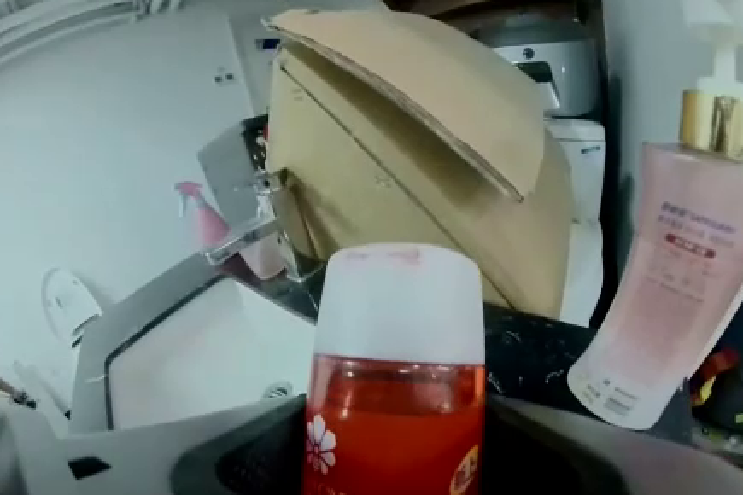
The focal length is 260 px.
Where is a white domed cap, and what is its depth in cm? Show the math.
Pixel: (398, 302)
Edge pixels: (399, 360), (402, 244)
Apparent size = sqrt((402 - 399)**2 + (360 - 244)**2) = 116 px
Real size ~ 3.6 cm
Depth = focal length * real size / apparent size = 260 * 3.6 / 116 = 8.1 cm
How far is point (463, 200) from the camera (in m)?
0.242
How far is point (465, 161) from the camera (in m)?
0.243
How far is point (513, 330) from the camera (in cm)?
24.4
